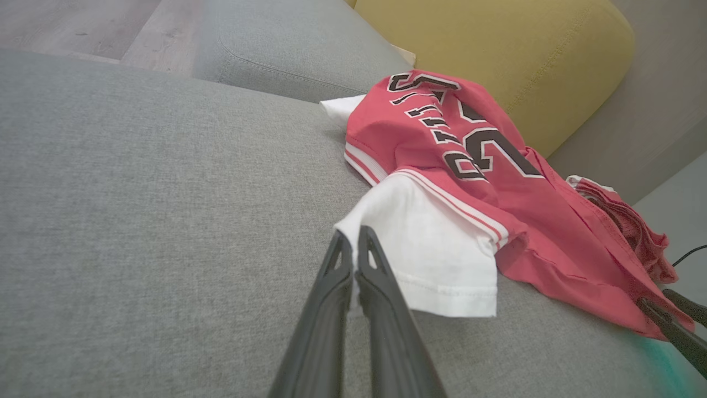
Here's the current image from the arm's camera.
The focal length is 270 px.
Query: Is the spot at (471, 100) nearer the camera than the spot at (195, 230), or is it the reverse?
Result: the spot at (195, 230)
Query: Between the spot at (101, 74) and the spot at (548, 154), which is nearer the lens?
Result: the spot at (101, 74)
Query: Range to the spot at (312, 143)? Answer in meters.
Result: ~0.241 m
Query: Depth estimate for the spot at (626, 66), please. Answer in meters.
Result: ~0.587 m
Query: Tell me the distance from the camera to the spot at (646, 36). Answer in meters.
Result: ~0.594 m
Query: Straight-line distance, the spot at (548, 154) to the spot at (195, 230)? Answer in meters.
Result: ~0.912 m
